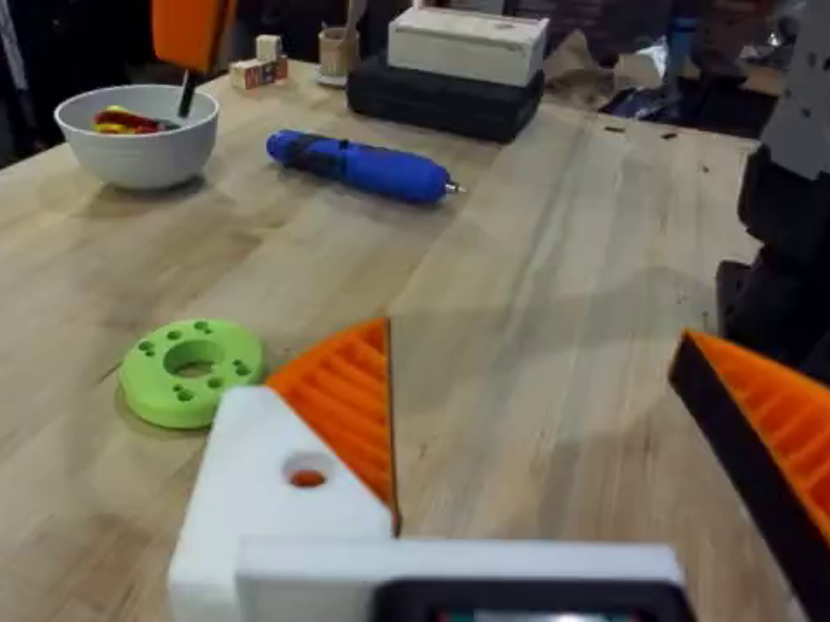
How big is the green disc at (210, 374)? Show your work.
True size ≈ 8.7 cm
Endpoints: (120, 374), (263, 374)
Size in pixels = 263 - 120 = 143 px
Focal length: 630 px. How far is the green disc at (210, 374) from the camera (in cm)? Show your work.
Depth = focal length · true size / size in pixels = 630 · 8.7 / 143 = 38.3 cm
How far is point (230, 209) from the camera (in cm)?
61.1
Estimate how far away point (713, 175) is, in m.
0.750
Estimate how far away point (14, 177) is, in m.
0.642
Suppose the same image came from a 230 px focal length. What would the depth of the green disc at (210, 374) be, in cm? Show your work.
Depth = focal length · true size / size in pixels = 230 · 8.7 / 143 = 14.0 cm
